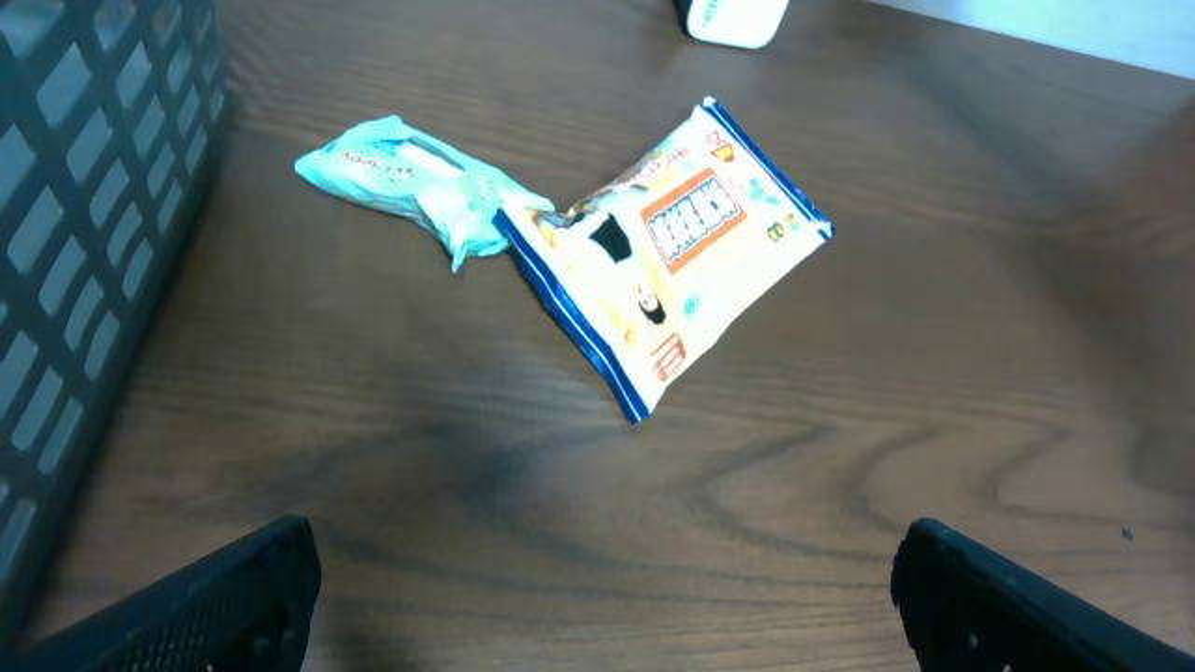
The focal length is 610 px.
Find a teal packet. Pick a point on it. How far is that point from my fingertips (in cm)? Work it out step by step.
Where the fingertips would meet: at (597, 552), depth: about 9.5 cm
Teal packet: at (396, 170), depth: about 33.7 cm
Forward = object depth - fingertip depth = 33.7 - 9.5 = 24.2 cm
Right of the fingertips: about -11.4 cm
Down from the fingertips: about -12.7 cm
Total distance = sqrt(forward^2 + right^2 + down^2) = sqrt(24.2^2 + (-11.4)^2 + (-12.7)^2) = 29.6 cm
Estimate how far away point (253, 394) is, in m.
0.277
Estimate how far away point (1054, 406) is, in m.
0.414
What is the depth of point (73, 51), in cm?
17.1
